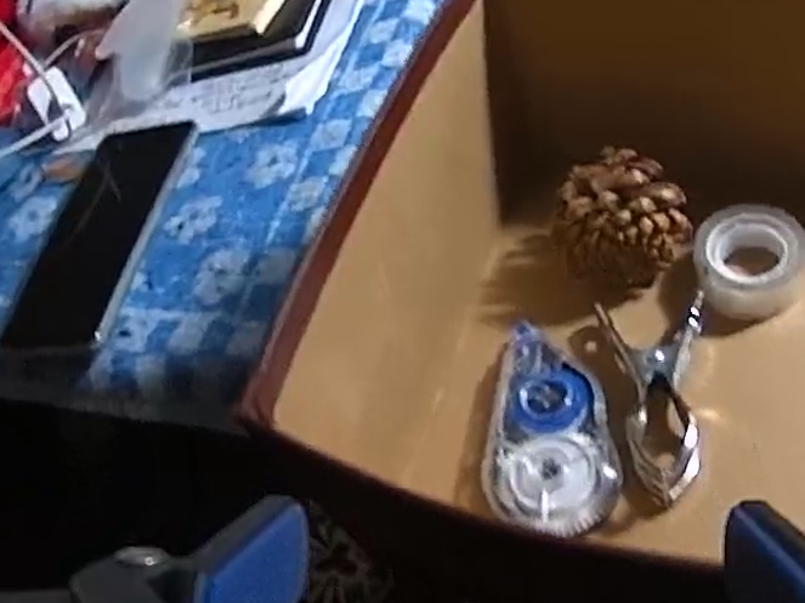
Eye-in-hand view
**If the photo were flipped horizontally, which side would the correction-tape dispenser be on, left or right?**
Left.

**Is it true that the pinecone is anywhere but the right half of the image?**
No.

**Starting at the middle of the photo, does the path to the pinecone head towards or away from the left border?**
Away from.

